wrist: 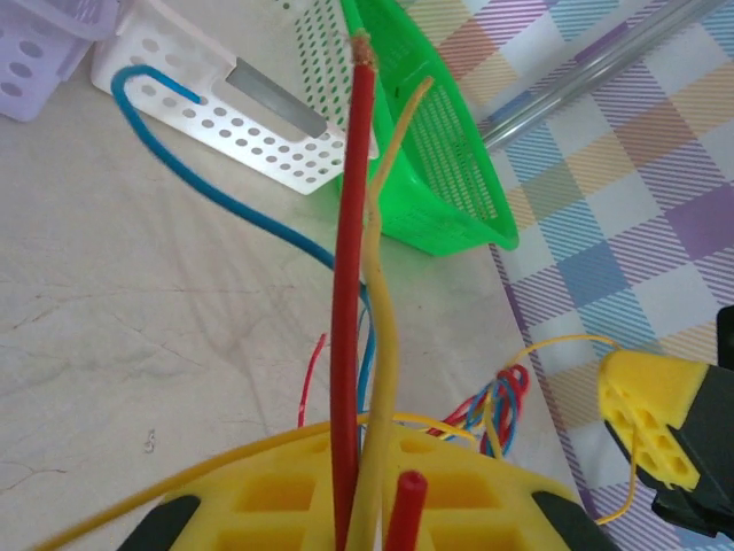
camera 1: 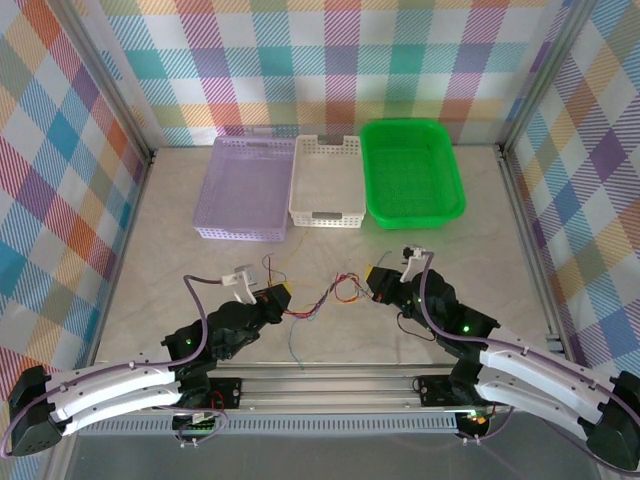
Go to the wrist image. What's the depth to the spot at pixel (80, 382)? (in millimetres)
210
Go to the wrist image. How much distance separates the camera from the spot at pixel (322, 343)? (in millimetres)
349
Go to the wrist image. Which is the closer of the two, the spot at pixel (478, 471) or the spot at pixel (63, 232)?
spot at pixel (478, 471)
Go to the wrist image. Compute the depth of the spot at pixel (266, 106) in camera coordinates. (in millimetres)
305
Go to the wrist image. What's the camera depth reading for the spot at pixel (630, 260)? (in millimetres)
710
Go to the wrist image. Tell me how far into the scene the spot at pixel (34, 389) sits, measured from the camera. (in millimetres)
196
